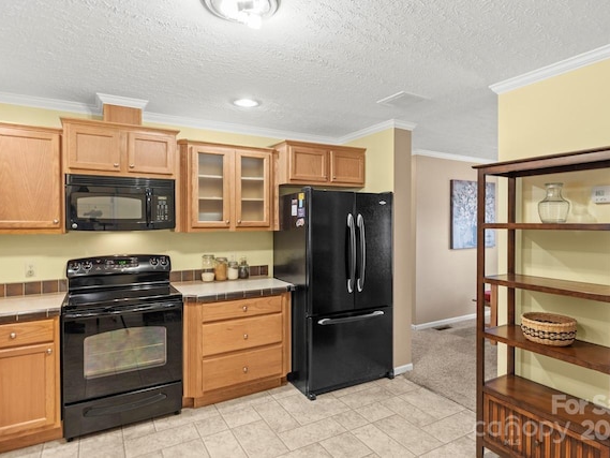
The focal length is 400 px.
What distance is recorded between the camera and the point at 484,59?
7.86 feet

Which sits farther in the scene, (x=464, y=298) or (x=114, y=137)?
(x=464, y=298)

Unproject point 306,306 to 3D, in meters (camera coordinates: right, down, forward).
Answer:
(0.01, 0.67, 3.45)

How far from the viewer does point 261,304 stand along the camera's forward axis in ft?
11.4

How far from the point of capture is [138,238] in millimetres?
3638

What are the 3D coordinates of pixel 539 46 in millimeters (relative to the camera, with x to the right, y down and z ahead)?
(1331, -1032, 2208)

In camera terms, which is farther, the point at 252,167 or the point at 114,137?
the point at 252,167

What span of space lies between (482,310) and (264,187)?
7.34 ft

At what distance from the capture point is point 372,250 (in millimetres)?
3680

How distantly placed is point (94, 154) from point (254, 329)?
1888mm

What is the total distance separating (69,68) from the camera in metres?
2.62

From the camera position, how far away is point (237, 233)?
13.5 feet

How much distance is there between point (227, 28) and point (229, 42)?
6.1 inches

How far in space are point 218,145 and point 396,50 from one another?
1872 millimetres

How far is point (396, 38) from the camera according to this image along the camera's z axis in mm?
2163

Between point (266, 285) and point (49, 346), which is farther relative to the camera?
point (266, 285)

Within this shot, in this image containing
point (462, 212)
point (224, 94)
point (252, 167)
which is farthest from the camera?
point (462, 212)

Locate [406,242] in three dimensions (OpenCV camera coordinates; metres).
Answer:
(1.04, 0.14, 4.02)

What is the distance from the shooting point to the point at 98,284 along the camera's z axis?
133 inches

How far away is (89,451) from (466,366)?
3372 millimetres

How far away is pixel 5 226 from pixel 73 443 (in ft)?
5.20

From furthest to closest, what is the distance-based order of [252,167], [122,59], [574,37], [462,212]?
[462,212] > [252,167] > [122,59] > [574,37]

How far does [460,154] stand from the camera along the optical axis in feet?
18.7
